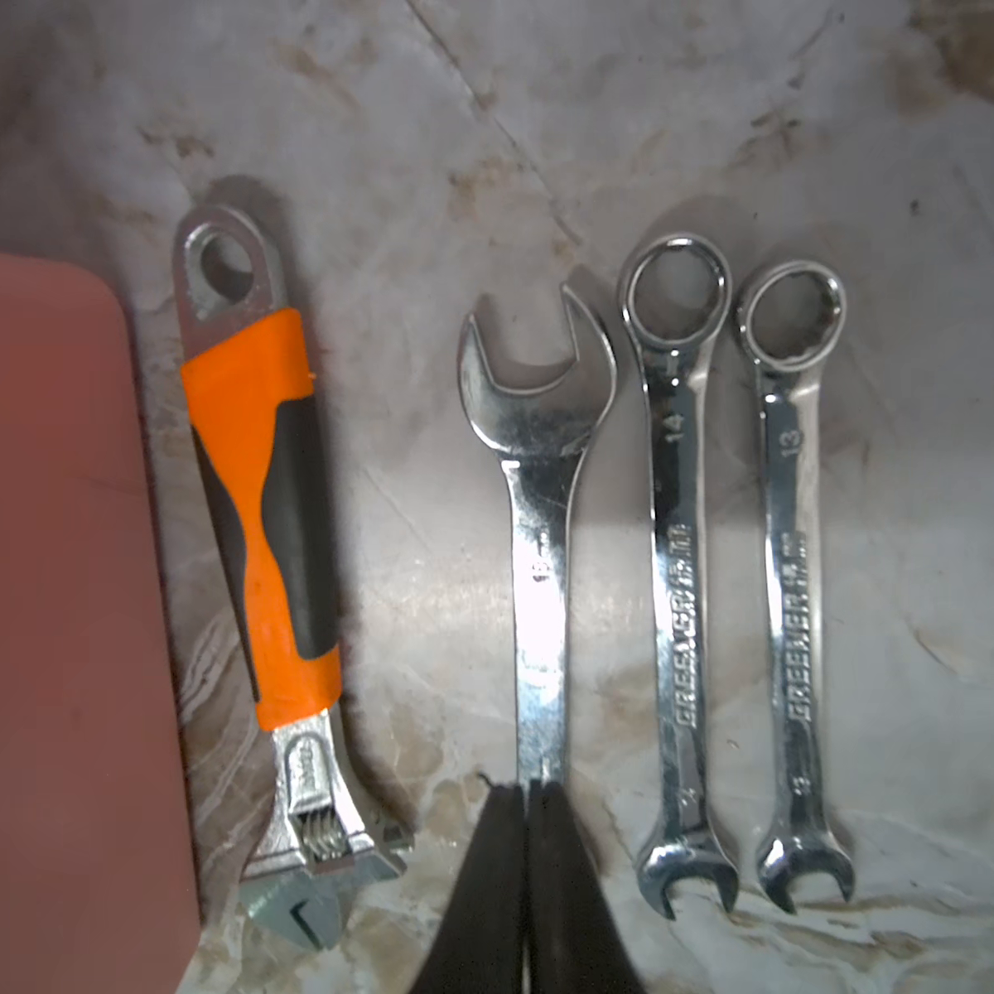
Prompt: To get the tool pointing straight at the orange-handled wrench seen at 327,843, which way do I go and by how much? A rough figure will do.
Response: 6 centimeters left and 7 centimeters down.

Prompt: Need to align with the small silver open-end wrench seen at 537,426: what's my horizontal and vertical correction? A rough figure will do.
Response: 0 centimeters right and 4 centimeters up.

